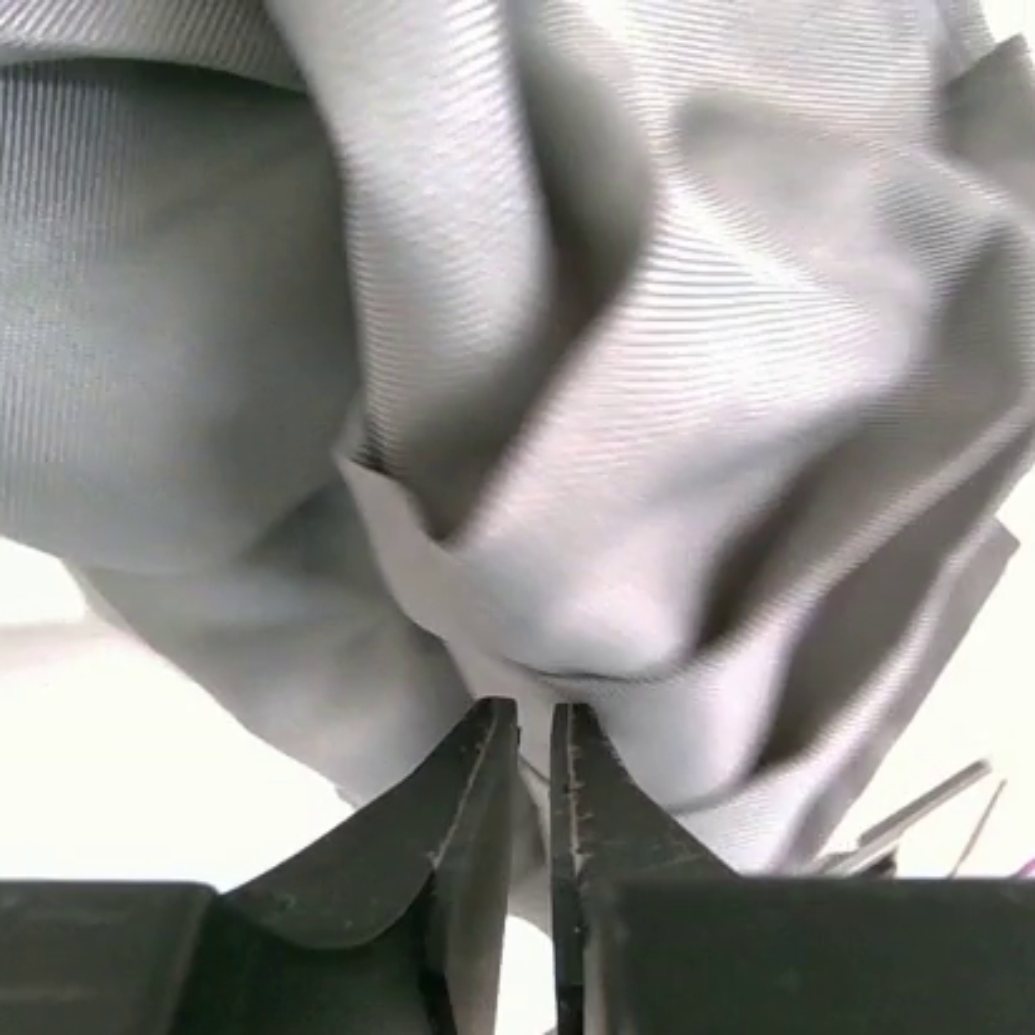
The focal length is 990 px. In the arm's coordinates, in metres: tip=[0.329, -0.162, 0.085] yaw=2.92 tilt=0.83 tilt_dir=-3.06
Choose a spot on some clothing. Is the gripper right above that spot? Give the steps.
Clothing: pixel (423, 352)
Where the gripper would land: (481, 678)
Offset right in the image: about -0.004 m
Offset up in the image: about 0.055 m
Image right, in the arm's axes = (cos(yaw), sin(yaw)) = (cos(2.92), sin(2.92)) = (-0.976, 0.220)
Image up, in the arm's axes = (-sin(yaw), cos(yaw)) = (-0.220, -0.976)
Move = offset right * image right + offset up * image up = -0.004 * (-0.976, 0.220) + 0.055 * (-0.220, -0.976) = (-0.008, -0.055) m
Target = tip + move = (0.329, -0.162) + (-0.008, -0.055) = (0.321, -0.217) m
Distance to move = sqrt((-0.008)^2 + (-0.055)^2) = 0.056 m
Lined up (within 0.02 m)? 0.056 >= 0.02, so no
